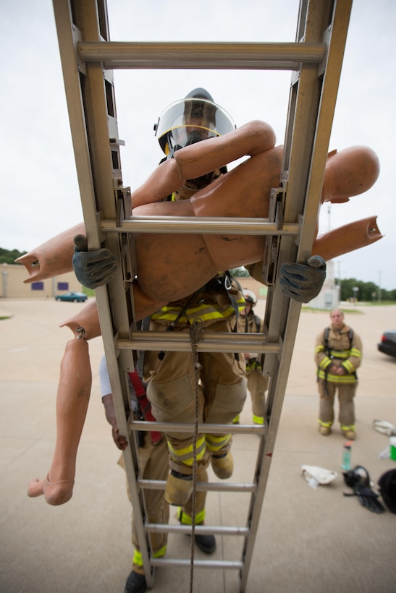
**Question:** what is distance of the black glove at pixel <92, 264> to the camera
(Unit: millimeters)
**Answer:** Roughly 965 millimeters from the viewpoint.

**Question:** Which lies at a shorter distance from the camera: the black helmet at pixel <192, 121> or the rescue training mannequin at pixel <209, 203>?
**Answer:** Looks like the rescue training mannequin.

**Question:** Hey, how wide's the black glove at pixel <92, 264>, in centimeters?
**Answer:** 13.7 centimeters wide.

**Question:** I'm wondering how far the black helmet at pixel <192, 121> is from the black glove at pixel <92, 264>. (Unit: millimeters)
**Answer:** The distance is about 671 millimeters.

